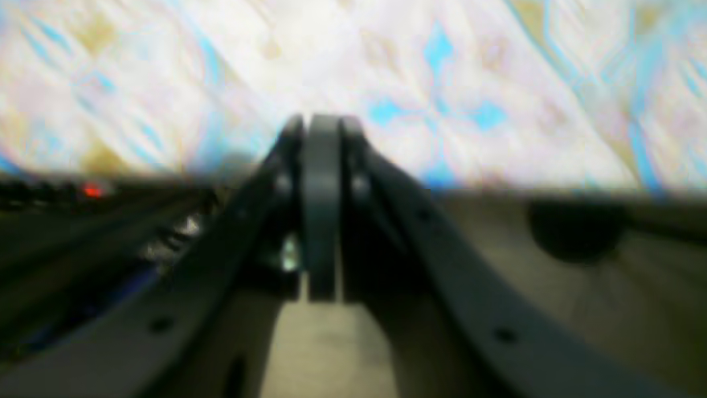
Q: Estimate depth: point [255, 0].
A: 15.7 cm from the camera.
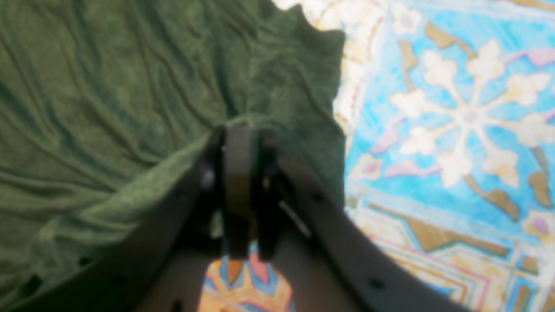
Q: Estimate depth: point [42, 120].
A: 22.3 cm from the camera.
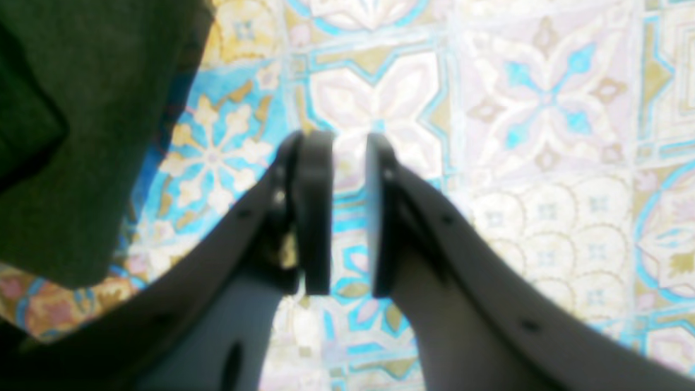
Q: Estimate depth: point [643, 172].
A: 21.3 cm from the camera.
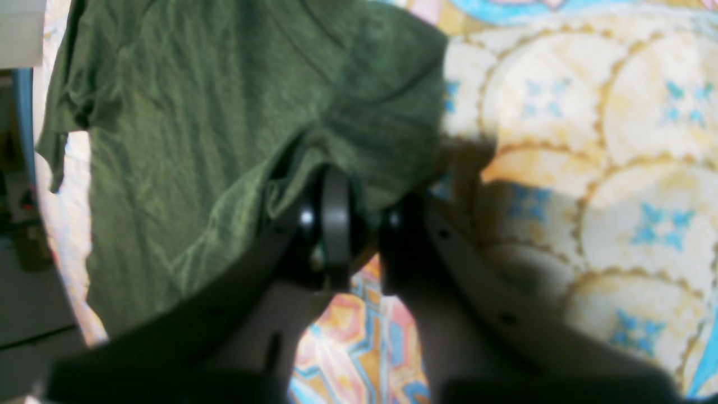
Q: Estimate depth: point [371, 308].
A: 13.4 cm from the camera.
